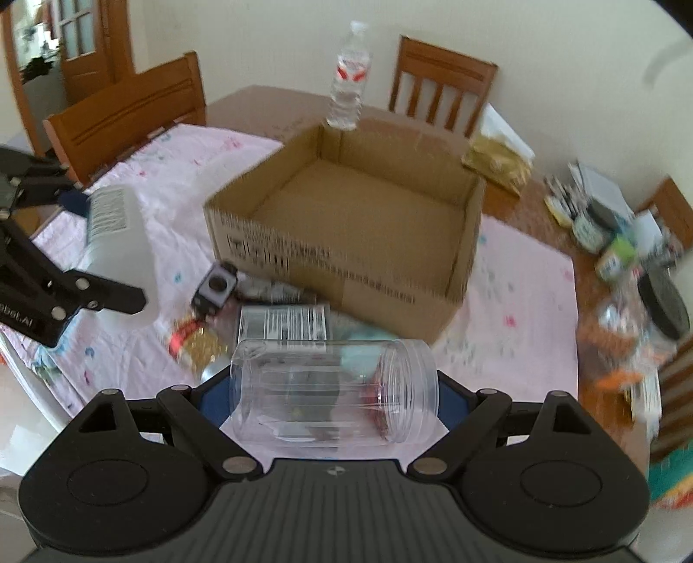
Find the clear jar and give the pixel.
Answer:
(334, 390)

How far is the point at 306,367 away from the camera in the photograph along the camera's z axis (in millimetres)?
115

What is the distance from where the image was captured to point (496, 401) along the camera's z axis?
8.4cm

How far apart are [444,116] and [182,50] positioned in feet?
4.63

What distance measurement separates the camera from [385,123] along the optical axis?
60.4 centimetres

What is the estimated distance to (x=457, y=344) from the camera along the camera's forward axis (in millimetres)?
309

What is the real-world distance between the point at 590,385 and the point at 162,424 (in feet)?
1.37

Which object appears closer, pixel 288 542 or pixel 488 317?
pixel 288 542

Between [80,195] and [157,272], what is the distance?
0.16 meters

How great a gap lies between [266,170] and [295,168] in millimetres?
70

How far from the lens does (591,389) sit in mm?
288

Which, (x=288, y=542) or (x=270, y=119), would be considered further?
(x=270, y=119)

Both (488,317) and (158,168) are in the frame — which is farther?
(158,168)

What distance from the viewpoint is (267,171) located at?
35.9 cm

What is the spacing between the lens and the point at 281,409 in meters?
0.11

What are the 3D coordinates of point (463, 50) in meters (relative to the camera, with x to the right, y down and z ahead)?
(0.485, -0.941, 0.886)

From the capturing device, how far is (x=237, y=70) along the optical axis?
1257mm

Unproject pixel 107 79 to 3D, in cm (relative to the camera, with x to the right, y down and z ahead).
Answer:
(-143.1, -136.9, 128.3)
